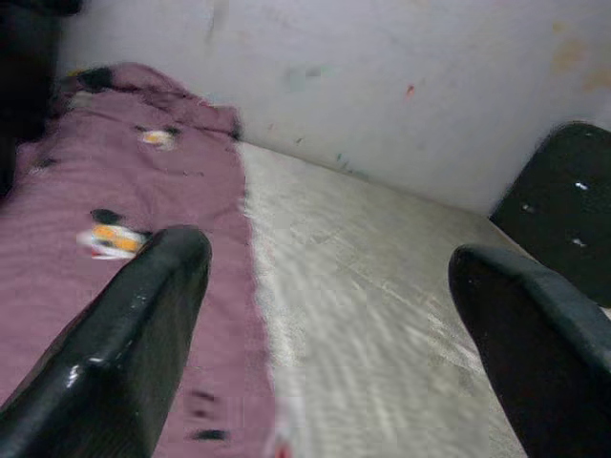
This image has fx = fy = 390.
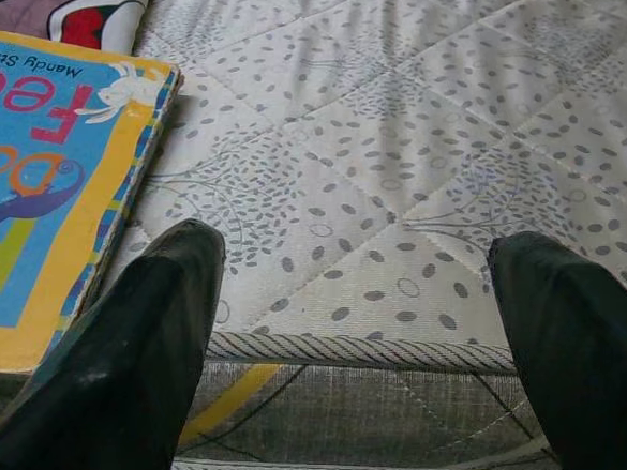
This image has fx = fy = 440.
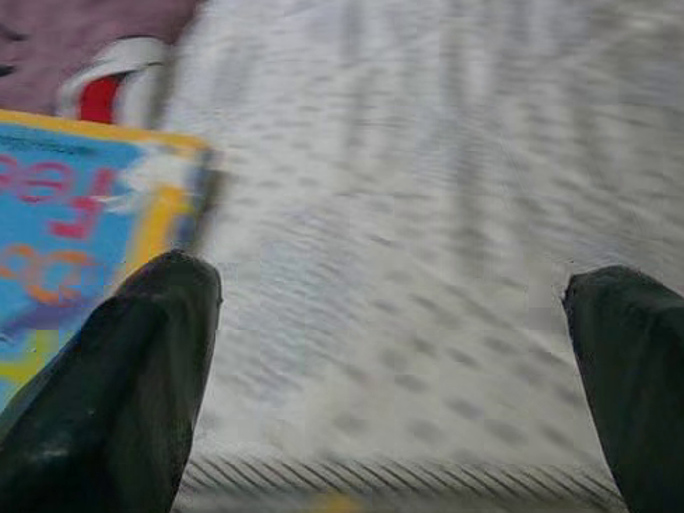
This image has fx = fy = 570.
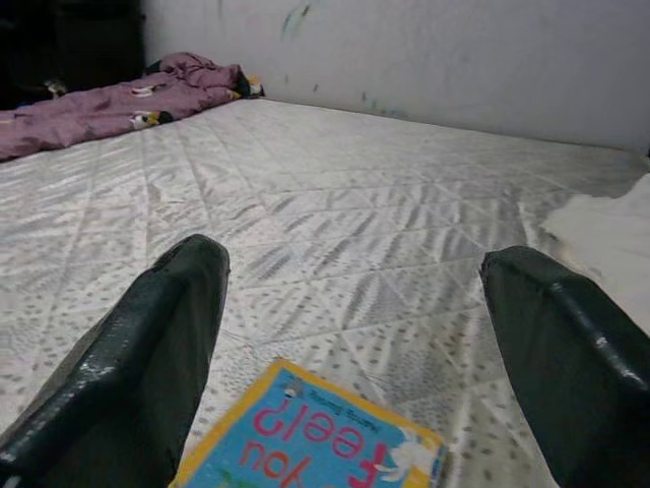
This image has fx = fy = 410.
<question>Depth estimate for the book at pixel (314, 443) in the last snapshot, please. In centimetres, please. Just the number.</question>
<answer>32.4</answer>
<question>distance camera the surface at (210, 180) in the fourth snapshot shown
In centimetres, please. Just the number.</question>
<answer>81.6</answer>
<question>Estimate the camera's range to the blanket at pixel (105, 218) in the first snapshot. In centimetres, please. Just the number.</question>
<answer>69.4</answer>
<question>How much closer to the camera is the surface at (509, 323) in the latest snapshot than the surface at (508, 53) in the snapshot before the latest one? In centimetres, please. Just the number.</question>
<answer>30.1</answer>
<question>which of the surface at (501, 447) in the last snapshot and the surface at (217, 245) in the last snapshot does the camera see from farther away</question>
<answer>surface at (501, 447) in the last snapshot</answer>
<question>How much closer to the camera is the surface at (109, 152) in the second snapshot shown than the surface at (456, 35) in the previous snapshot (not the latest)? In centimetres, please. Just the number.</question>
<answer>18.5</answer>
